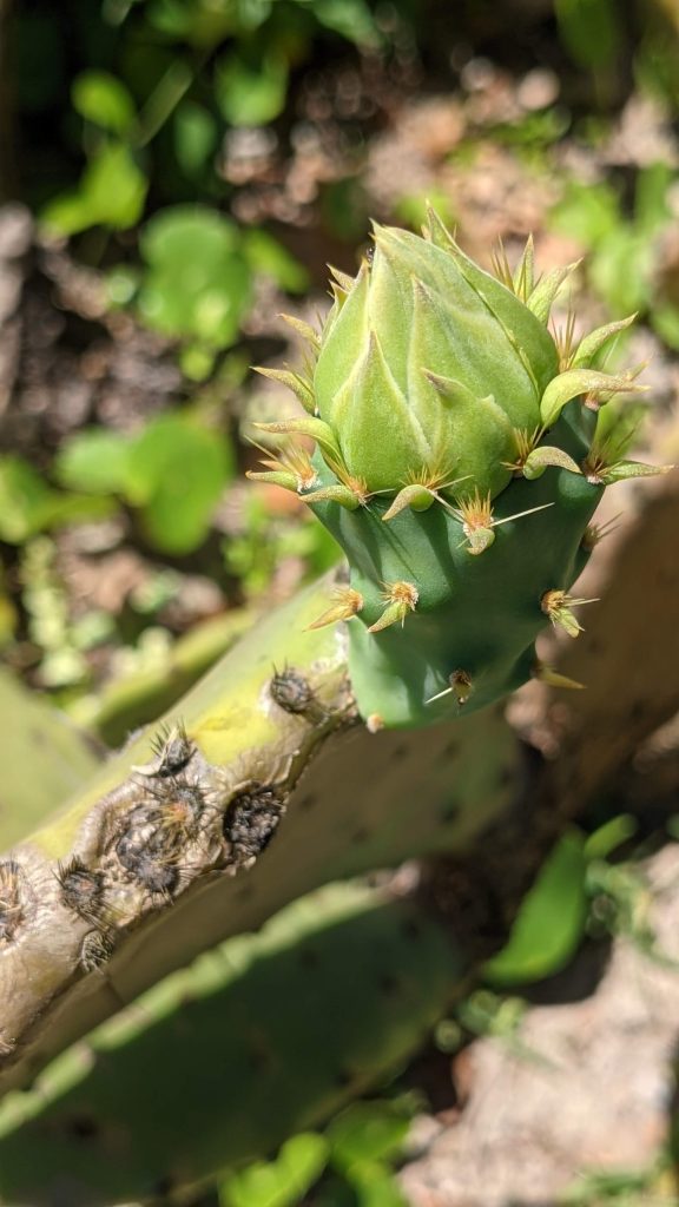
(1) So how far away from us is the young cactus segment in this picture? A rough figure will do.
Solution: About 0.21 metres.
